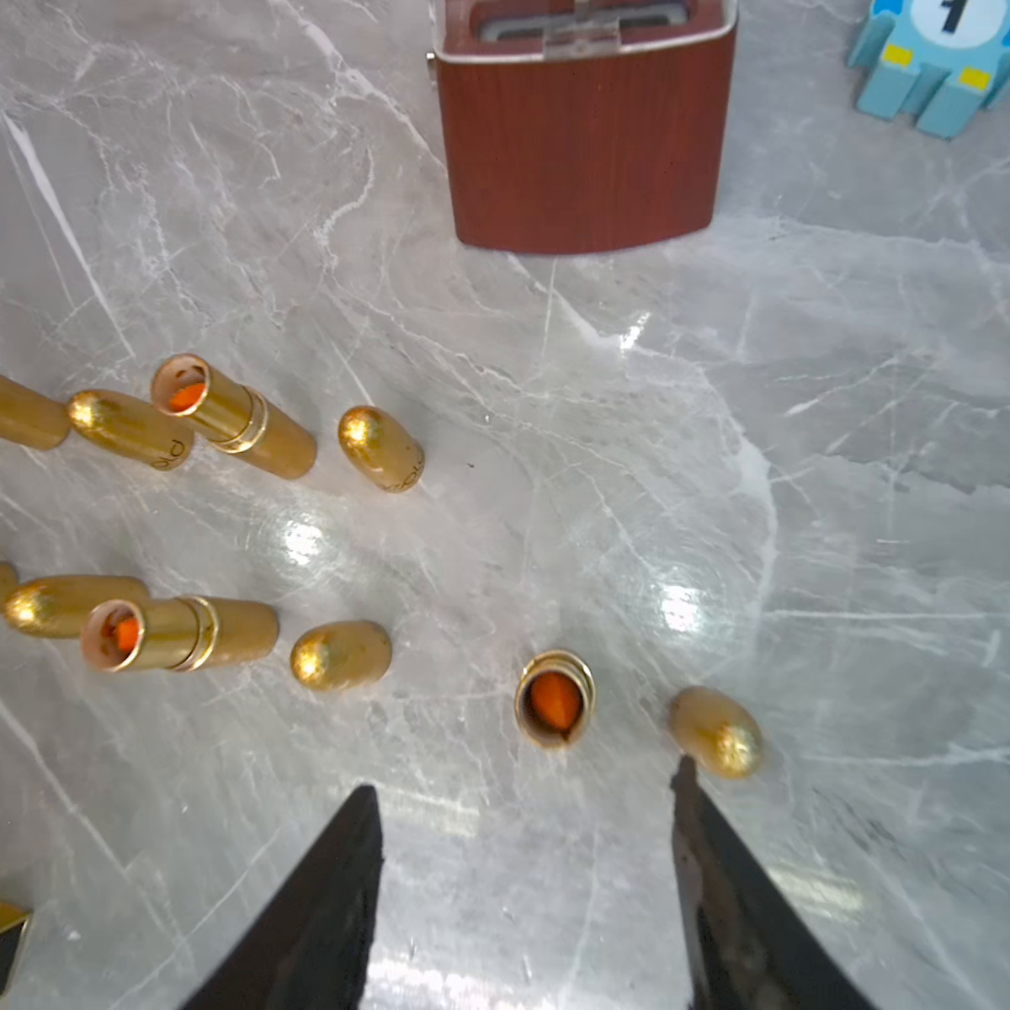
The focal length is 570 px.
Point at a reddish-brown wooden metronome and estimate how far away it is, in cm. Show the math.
Pixel: (586, 148)
Edges: (441, 127), (725, 127)
Size in pixels = 725 - 441 = 284 px
True size ~ 8.6 cm
Distance = focal length * true size / size in pixels = 570 * 8.6 / 284 = 17.3 cm
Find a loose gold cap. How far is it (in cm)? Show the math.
Pixel: (380, 451)
Edges: (358, 470), (402, 426)
Size in pixels = sqrt((402 - 358)**2 + (470 - 426)**2) = 62 px
True size ~ 1.8 cm
Distance = focal length * true size / size in pixels = 570 * 1.8 / 62 = 16.5 cm
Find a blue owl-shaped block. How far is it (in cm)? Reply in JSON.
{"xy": [943, 53], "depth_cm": 19.0}
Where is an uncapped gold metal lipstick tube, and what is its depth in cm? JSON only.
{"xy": [555, 699], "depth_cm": 12.4}
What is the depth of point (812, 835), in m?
0.16
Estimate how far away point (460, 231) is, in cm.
20.7
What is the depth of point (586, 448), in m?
0.19
